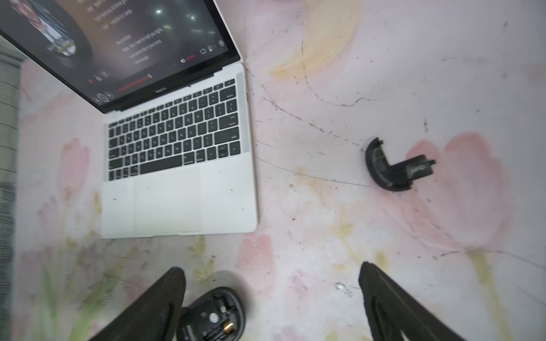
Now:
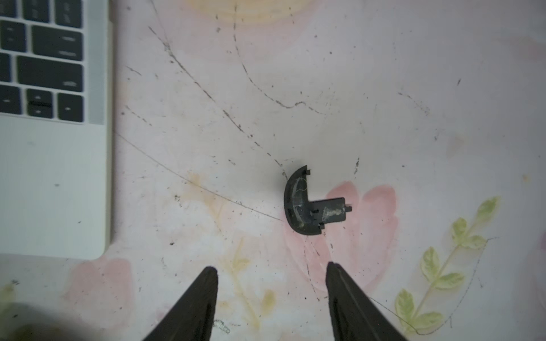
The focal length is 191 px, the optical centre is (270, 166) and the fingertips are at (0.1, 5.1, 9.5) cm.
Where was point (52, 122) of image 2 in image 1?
[228, 158]
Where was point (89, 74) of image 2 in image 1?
[241, 129]
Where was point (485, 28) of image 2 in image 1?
out of view
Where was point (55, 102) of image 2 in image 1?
[228, 148]
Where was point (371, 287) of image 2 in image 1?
[500, 239]
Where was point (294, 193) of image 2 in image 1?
[374, 161]
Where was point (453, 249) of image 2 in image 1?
out of view
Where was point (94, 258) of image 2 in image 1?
[251, 231]
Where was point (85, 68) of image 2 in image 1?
[239, 127]
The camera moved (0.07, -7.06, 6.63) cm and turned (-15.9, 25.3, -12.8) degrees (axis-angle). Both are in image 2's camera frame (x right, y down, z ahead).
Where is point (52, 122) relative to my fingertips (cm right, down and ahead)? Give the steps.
Same point in image 1: (228, 158)
Lens distortion: small
With the camera's turn undone = (228, 158) rotated by (15.9, -25.3, 12.8) degrees = (127, 70)
Shift in x = 127 - 52 = 75 px
Pixels from centre = 127 - 270 = -143 px
Depth = (focal length · move right - pixels from centre · move ahead) / shift = (191 · 0.07 - (-143) · 6.63) / 75 = (13.37 - (-948.09)) / 75 = 961.46 / 75 = 12.8 cm
Right of the camera ≈ -14.6 cm
Down from the camera ≈ -2.7 cm
Offset = (right, down, depth) - fingertips = (-14.6, -2.7, 12.8) - (0.1, 5.1, 9.5) = (-14.7, -7.8, 3.3) cm
Between the fingers? no
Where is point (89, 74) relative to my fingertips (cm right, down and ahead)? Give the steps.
Same point in image 1: (241, 129)
Lens distortion: small
With the camera's turn undone = (241, 129) rotated by (15.9, -25.3, 12.8) degrees = (152, 36)
Shift in x = 152 - 89 = 63 px
Pixels from centre = 152 - 270 = -118 px
Depth = (focal length · move right - pixels from centre · move ahead) / shift = (191 · 0.07 - (-118) · 6.63) / 63 = (13.37 - (-782.34)) / 63 = 795.71 / 63 = 12.6 cm
Right of the camera ≈ -12.0 cm
Down from the camera ≈ -5.7 cm
Offset = (right, down, depth) - fingertips = (-12.0, -5.7, 12.6) - (0.1, 5.1, 9.5) = (-12.1, -10.8, 3.1) cm
Between the fingers? no
